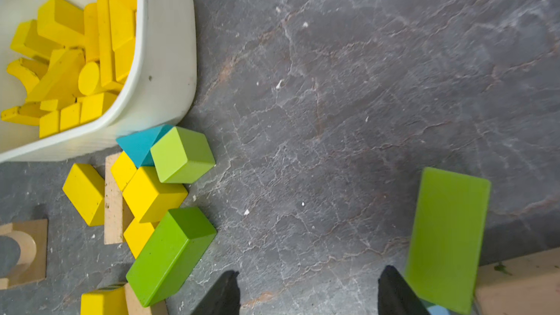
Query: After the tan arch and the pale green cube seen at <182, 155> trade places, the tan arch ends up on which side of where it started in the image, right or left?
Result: right
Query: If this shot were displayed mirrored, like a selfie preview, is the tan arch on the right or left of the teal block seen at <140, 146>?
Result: right
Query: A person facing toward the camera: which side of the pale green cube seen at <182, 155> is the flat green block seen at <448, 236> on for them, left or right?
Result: left
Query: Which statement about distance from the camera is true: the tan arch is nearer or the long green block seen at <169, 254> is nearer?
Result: the long green block is nearer
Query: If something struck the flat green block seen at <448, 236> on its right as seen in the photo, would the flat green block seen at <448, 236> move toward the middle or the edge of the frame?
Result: the middle
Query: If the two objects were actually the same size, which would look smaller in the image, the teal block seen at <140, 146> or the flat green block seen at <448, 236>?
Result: the teal block
